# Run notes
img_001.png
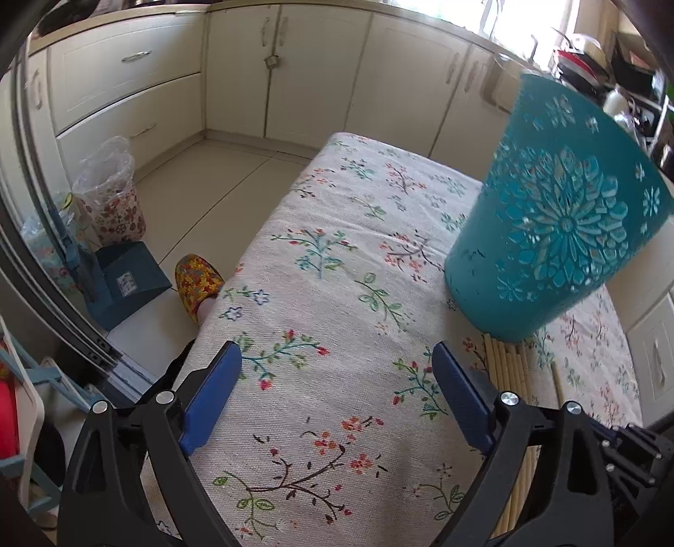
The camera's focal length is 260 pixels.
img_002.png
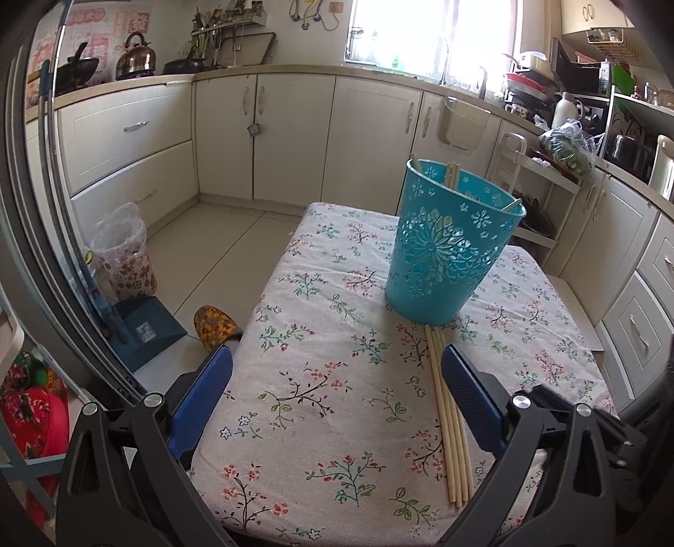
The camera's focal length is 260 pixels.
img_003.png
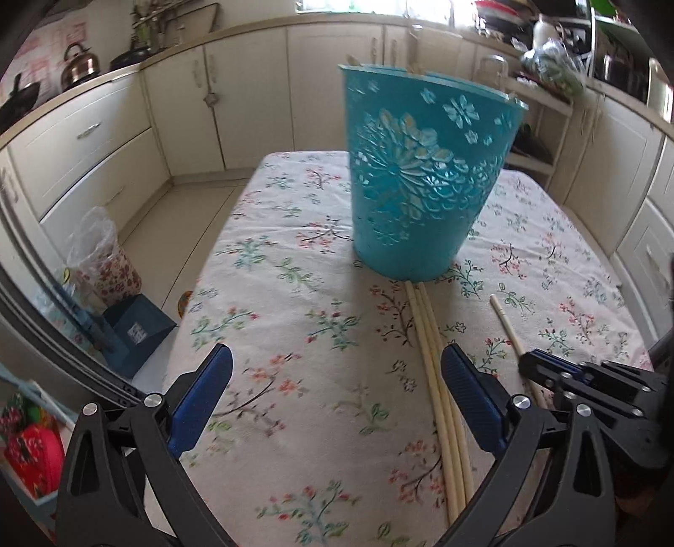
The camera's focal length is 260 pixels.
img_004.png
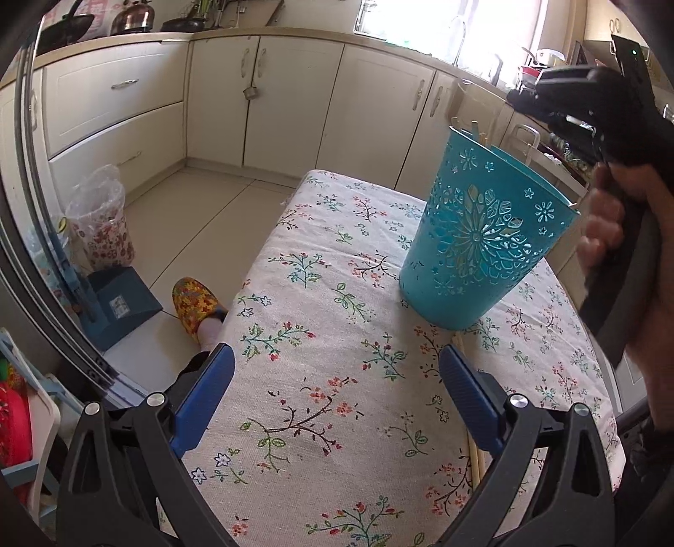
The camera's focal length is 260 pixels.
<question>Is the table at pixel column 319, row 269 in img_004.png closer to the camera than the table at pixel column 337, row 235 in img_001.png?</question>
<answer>No.</answer>
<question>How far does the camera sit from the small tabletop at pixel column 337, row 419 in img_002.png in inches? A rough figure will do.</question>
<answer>~7 inches.</answer>
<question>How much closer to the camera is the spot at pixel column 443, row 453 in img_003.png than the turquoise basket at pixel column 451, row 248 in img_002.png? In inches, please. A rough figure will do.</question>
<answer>4 inches.</answer>
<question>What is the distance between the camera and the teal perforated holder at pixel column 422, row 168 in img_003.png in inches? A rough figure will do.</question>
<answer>~5 inches.</answer>
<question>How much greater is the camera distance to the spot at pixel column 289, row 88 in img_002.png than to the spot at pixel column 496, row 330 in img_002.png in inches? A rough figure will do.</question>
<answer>~25 inches.</answer>
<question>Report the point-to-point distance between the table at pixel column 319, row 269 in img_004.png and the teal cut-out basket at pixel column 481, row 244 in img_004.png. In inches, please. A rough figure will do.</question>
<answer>~6 inches.</answer>
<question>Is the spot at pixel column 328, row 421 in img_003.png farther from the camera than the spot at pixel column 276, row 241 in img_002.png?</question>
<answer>No.</answer>
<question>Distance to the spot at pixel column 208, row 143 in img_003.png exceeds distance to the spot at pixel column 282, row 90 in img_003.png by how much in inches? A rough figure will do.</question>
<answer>~7 inches.</answer>
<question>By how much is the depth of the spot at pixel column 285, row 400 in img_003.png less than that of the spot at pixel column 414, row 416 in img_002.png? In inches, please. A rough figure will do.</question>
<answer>2 inches.</answer>
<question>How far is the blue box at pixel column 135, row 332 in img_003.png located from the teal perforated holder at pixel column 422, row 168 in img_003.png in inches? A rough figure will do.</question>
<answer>~34 inches.</answer>
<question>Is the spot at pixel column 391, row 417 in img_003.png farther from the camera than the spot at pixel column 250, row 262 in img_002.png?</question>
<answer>No.</answer>
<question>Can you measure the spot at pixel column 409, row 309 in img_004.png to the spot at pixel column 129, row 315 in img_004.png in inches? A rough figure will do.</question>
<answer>~28 inches.</answer>
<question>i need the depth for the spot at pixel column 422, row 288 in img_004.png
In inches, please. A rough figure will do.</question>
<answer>~9 inches.</answer>
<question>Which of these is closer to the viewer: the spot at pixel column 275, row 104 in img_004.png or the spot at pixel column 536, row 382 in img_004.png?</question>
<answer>The spot at pixel column 536, row 382 in img_004.png.</answer>
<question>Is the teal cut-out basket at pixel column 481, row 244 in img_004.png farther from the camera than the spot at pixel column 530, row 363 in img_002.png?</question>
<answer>No.</answer>
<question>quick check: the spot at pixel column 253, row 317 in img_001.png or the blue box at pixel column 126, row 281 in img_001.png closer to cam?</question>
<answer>The spot at pixel column 253, row 317 in img_001.png.</answer>
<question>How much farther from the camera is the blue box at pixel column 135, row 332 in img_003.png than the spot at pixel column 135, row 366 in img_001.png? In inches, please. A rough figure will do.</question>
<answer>7 inches.</answer>
